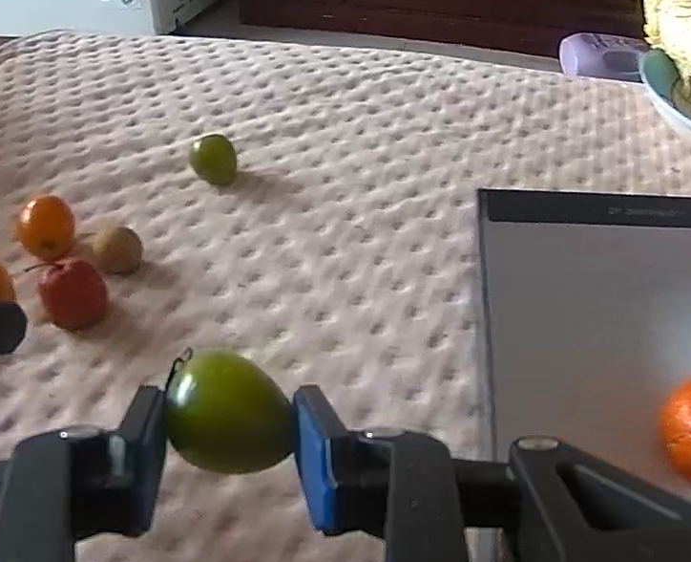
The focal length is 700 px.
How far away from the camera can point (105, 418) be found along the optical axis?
26.0cm

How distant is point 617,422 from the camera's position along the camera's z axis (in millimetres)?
251

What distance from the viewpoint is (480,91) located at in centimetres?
47.8

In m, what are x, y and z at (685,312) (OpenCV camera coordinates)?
(0.156, 0.016, 0.296)

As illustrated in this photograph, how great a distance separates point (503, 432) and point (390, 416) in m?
0.043

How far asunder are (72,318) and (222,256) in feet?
0.268

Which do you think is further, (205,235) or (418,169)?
(418,169)

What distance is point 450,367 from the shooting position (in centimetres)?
28.2

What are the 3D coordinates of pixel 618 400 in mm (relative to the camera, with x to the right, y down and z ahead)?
(107, 47, 259)

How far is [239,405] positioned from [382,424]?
5.34 inches

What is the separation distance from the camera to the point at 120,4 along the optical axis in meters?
1.738

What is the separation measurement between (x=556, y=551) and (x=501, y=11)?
5.816 feet

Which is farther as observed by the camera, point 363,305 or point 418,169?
point 418,169

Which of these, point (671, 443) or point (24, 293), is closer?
point (671, 443)

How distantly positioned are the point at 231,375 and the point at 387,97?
1.220 ft

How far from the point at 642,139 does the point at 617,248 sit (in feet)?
0.518

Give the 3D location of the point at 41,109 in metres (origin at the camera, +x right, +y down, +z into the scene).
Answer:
(-0.222, -0.126, 0.476)

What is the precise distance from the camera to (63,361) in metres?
0.283

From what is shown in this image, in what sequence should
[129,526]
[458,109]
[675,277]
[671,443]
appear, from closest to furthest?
1. [129,526]
2. [671,443]
3. [675,277]
4. [458,109]

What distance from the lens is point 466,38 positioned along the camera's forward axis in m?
1.733

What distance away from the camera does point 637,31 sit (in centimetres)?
158.4

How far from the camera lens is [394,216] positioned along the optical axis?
36.4 centimetres

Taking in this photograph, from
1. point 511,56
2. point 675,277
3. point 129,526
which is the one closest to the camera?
point 129,526
